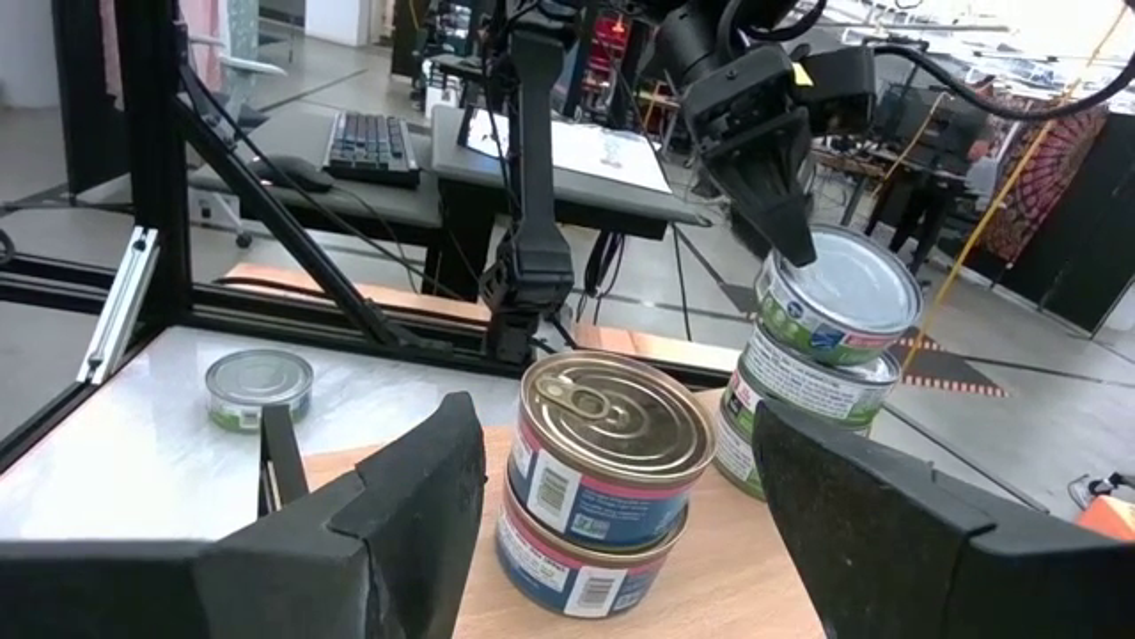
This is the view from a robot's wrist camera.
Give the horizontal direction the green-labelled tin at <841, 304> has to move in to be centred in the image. Left.
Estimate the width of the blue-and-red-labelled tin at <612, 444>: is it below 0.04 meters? No.
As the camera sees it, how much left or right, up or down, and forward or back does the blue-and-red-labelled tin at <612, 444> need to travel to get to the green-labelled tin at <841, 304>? Right: 0.130 meters / up: 0.057 meters / forward: 0.088 meters.
